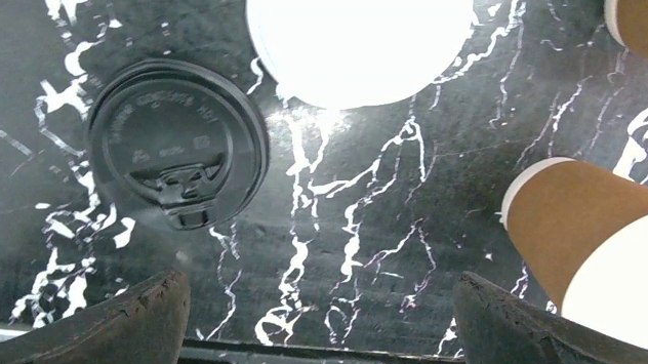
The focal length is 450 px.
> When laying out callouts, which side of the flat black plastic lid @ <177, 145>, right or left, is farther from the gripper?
left
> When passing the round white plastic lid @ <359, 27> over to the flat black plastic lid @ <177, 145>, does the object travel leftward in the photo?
yes
